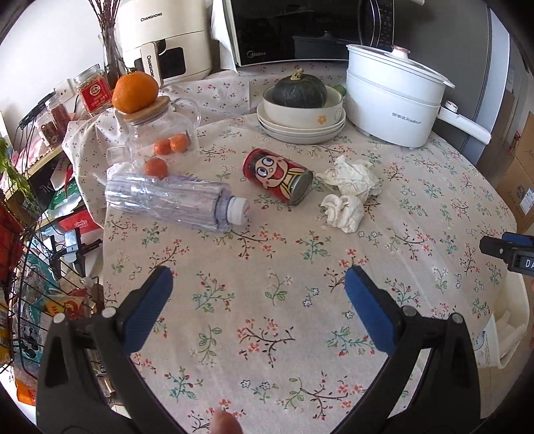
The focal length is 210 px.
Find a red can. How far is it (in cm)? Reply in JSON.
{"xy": [277, 175], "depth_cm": 24.7}
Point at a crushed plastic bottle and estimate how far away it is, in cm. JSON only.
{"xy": [174, 200], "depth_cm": 24.6}
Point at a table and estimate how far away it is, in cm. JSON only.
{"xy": [267, 317], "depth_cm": 18.5}
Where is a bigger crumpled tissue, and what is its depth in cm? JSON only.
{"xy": [350, 174], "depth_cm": 24.6}
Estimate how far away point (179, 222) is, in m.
0.26
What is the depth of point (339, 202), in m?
0.23
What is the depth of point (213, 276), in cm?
21.8
